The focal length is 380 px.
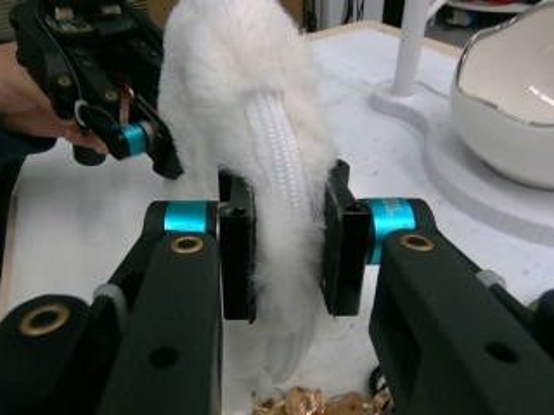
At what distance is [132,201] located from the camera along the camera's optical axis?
305mm

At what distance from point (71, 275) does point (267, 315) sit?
196mm

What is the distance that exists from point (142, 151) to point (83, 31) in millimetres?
76

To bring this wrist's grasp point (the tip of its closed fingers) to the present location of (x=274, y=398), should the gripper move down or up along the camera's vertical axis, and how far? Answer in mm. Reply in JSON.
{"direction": "down", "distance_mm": 82}

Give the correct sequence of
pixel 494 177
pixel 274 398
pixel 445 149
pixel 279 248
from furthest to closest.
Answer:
pixel 445 149 → pixel 494 177 → pixel 274 398 → pixel 279 248

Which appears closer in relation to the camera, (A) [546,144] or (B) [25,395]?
(B) [25,395]

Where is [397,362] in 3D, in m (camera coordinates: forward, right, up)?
(0.074, 0.023, -0.030)

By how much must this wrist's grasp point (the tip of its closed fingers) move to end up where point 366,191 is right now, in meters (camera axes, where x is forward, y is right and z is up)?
(0.177, 0.066, 0.019)

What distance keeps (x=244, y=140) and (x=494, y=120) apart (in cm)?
18.9

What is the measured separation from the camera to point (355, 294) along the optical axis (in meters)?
0.095

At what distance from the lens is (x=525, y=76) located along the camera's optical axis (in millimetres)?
283

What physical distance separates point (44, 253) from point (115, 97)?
15.3 centimetres

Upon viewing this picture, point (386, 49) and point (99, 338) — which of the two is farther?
point (386, 49)

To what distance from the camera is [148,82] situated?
218mm

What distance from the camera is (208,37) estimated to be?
4.29 inches

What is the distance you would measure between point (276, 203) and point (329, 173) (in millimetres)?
18

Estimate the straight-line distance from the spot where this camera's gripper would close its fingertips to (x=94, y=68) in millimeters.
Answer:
141

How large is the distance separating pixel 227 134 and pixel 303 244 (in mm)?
37

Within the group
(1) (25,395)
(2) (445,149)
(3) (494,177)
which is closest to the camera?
(1) (25,395)

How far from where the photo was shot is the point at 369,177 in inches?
11.89

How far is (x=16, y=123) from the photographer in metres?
0.250

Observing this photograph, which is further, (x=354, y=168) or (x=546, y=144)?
(x=354, y=168)

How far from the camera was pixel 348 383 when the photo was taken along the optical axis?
0.182m

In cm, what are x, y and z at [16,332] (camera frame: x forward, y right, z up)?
(5.3, -3.9, -1.9)

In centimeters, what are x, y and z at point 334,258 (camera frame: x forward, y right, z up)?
(9.2, 1.4, -1.2)

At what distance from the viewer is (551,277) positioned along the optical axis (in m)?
0.221

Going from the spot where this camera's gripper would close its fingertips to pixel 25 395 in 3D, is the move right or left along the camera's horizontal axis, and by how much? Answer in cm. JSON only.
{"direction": "left", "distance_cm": 3.2}
